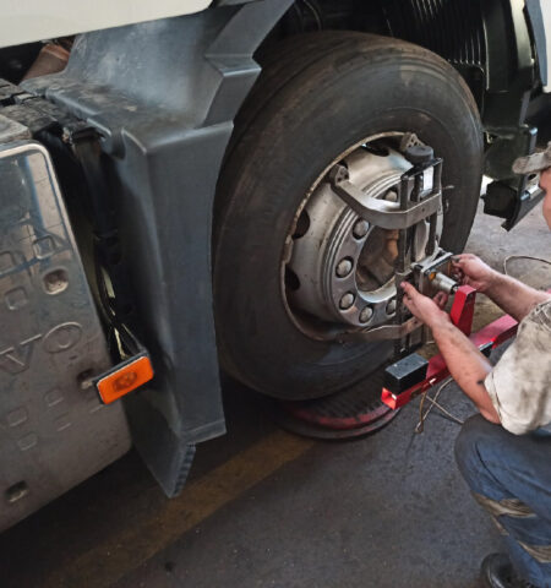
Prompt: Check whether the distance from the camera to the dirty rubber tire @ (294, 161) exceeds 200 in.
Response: No.

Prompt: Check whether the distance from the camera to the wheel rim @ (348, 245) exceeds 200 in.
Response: No.

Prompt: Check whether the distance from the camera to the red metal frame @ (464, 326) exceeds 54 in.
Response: Yes.

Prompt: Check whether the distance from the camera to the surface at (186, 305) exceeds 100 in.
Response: No.

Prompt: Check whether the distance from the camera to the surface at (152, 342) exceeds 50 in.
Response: Yes.

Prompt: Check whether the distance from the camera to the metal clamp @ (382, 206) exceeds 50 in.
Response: Yes.

